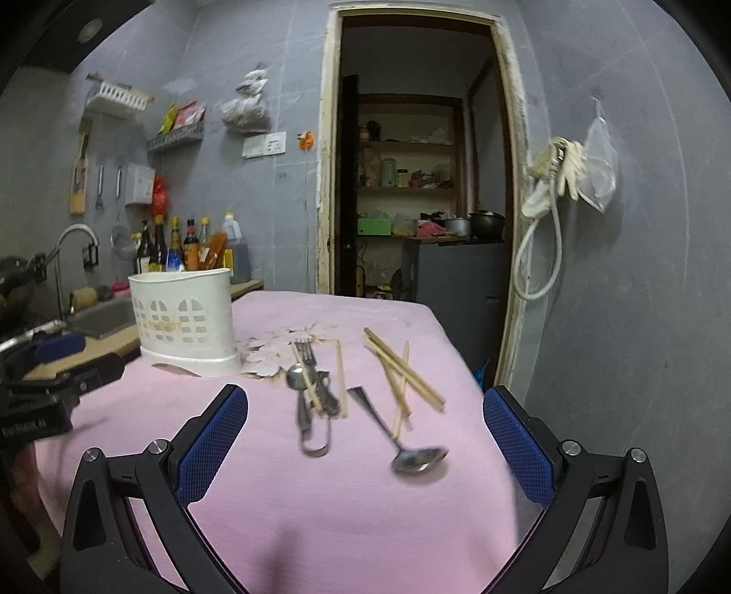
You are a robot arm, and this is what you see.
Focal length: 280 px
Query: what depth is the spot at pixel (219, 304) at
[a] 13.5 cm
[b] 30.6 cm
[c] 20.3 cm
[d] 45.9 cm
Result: [b] 30.6 cm
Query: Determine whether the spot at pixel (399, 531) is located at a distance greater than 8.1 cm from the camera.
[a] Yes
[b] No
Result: [a] Yes
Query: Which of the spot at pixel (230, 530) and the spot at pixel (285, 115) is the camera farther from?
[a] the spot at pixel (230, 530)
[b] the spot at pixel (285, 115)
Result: [b] the spot at pixel (285, 115)
